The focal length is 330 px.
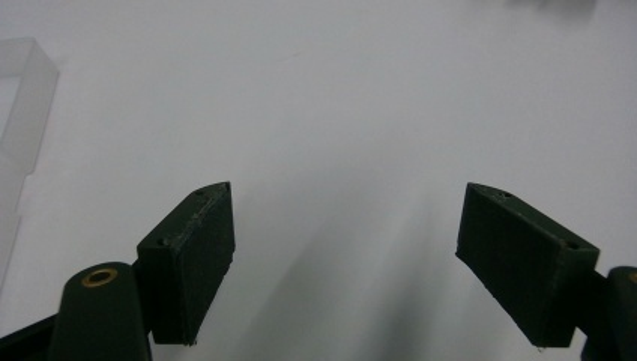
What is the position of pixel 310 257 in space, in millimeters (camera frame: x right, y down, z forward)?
(-3, 31, 133)

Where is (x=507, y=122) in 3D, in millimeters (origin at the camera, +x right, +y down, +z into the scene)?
(102, -31, 175)

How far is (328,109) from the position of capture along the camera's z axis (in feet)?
0.58

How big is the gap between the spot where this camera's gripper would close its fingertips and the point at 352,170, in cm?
4.5

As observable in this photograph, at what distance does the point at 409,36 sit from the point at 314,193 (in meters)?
0.13

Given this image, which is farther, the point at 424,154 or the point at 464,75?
the point at 464,75

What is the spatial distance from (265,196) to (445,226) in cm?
8.1

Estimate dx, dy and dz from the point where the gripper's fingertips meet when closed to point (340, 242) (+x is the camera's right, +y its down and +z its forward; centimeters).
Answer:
(-0.1, 1.9, 2.3)

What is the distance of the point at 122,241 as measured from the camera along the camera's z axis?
13.6 centimetres

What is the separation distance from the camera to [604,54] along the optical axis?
0.21m

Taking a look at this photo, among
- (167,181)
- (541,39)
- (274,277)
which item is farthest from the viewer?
(541,39)

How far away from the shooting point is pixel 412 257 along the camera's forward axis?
5.29 inches

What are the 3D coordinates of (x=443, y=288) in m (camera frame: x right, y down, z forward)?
(0.049, 0.042, 0.128)

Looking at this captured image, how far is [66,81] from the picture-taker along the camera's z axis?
18.6cm

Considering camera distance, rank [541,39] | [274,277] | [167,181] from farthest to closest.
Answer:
[541,39]
[167,181]
[274,277]

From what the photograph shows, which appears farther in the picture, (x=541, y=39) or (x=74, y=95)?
(x=541, y=39)

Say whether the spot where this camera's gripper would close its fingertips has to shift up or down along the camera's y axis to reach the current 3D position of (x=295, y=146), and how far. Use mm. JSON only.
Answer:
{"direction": "up", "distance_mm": 24}

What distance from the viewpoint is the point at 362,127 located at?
0.17 m

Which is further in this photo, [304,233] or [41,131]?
[41,131]

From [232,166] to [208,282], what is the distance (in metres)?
0.09

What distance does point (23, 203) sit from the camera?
144mm

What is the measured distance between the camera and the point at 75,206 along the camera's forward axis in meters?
0.14

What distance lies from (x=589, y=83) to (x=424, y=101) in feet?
0.34

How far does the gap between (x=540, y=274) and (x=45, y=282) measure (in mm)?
166

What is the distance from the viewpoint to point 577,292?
0.218ft

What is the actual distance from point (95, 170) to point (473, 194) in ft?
0.53

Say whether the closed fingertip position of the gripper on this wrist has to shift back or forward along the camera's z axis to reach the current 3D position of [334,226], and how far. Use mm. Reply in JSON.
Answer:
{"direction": "forward", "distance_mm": 28}
